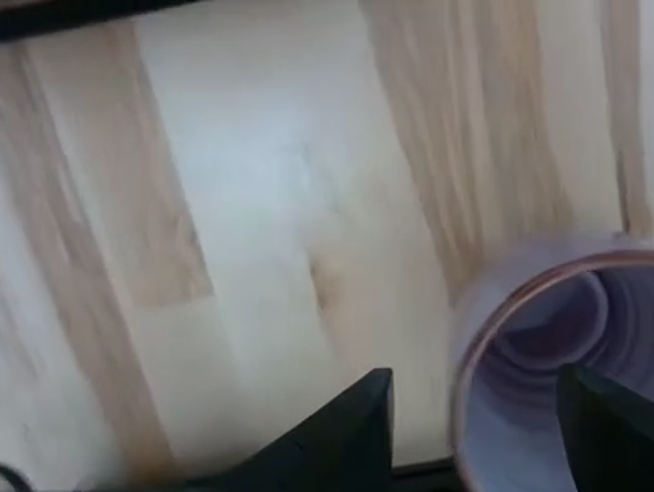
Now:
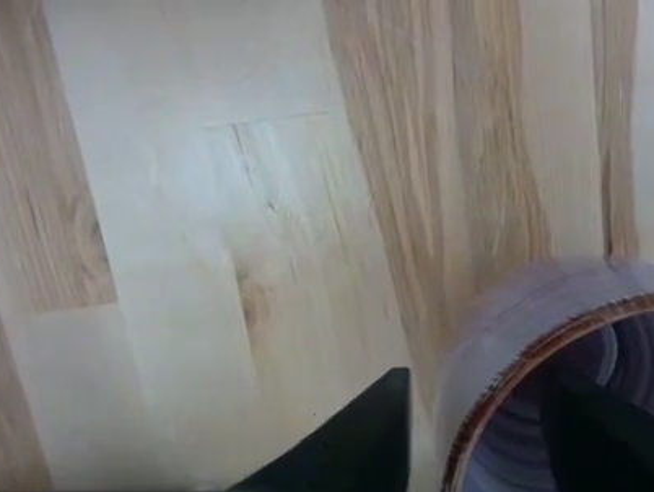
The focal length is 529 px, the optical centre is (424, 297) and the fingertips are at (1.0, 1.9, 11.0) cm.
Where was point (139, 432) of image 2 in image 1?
[235, 401]
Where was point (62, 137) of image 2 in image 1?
[164, 167]
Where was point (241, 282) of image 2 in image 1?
[314, 275]
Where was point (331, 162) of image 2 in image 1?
[384, 170]
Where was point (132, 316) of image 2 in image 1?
[226, 307]
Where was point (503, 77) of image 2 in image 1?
[526, 89]
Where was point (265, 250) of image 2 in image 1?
[332, 247]
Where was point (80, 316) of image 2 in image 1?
[185, 309]
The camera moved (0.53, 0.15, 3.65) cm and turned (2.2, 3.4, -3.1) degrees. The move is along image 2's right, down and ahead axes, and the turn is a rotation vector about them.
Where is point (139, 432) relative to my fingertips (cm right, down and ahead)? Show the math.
Same point in image 1: (235, 401)
Lens distortion: small
Without the rotation = (235, 401) rotated by (-2.2, -3.4, 3.1) degrees = (191, 413)
Disparity in x = 191 − 139 = 52 px
Pixels from centre = 191 − 424 = -233 px
Depth = (focal length × move right − pixels from centre × move ahead) ÷ disparity = (529 × 0.53 − (-233) × 3.65) ÷ 52 = (280.37 − (-850.45)) ÷ 52 = 1130.82 ÷ 52 = 21.7 cm
Right of the camera ≈ -11.9 cm
Down from the camera ≈ 5.6 cm
Offset = (right, down, depth) − fingertips = (-11.9, 5.6, 21.7) − (1.0, 1.9, 11.0) = (-12.9, 3.7, 10.7) cm
Between the fingers? no
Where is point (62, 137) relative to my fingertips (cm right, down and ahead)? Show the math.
Same point in image 1: (164, 167)
Lens distortion: small
Without the rotation = (164, 167) rotated by (-2.2, -3.4, 3.1) degrees = (134, 170)
Disparity in x = 134 − 62 = 72 px
Pixels from centre = 134 − 424 = -290 px
Depth = (focal length × move right − pixels from centre × move ahead) ÷ disparity = (529 × 0.53 − (-290) × 3.65) ÷ 72 = (280.37 − (-1058.5)) ÷ 72 = 1338.87 ÷ 72 = 18.6 cm
Right of the camera ≈ -12.9 cm
Down from the camera ≈ -5.7 cm
Offset = (right, down, depth) − fingertips = (-12.9, -5.7, 18.6) − (1.0, 1.9, 11.0) = (-13.9, -7.6, 7.6) cm
Between the fingers? no
